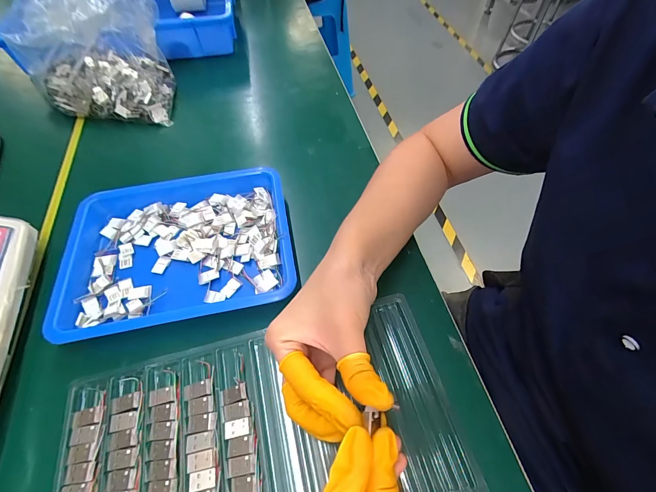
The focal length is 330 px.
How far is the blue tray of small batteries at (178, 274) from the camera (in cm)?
32.9
